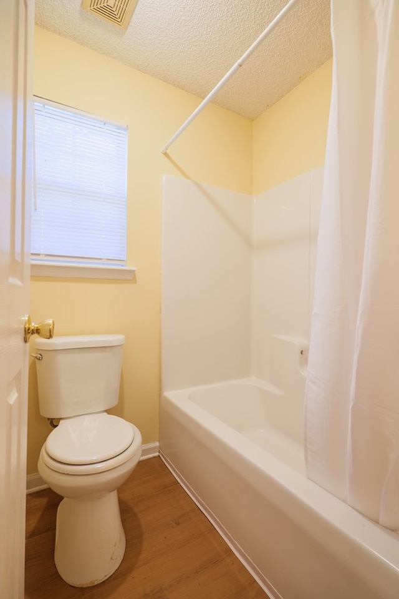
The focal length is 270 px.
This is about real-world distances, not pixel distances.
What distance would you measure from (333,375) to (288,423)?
0.99 m

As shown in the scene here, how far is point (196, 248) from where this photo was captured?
6.00 ft

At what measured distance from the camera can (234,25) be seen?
4.54ft

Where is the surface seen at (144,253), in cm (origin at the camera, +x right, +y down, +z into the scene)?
(-35, -29, 171)

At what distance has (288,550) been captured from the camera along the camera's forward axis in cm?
84

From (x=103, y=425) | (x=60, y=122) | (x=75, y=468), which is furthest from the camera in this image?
(x=60, y=122)

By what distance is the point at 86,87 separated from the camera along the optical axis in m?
1.53

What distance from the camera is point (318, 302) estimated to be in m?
0.88

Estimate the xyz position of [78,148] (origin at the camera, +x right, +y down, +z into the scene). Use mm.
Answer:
(-688, -854, 1535)

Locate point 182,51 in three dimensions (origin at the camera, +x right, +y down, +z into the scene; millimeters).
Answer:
(-97, -1400, 1528)

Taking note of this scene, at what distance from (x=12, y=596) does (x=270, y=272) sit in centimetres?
183

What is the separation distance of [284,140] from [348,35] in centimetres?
110

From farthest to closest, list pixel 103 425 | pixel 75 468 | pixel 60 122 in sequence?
1. pixel 60 122
2. pixel 103 425
3. pixel 75 468

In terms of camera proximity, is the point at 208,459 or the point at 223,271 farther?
the point at 223,271

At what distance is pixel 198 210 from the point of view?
72.2 inches

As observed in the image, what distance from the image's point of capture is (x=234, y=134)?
2.04 m

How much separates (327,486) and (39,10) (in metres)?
2.37

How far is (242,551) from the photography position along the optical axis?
1.06 m

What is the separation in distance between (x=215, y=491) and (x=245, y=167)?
210 centimetres

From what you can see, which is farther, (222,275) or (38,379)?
(222,275)

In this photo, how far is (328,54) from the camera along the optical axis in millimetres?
1541

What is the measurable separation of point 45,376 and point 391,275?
4.73ft

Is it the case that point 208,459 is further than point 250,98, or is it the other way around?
point 250,98
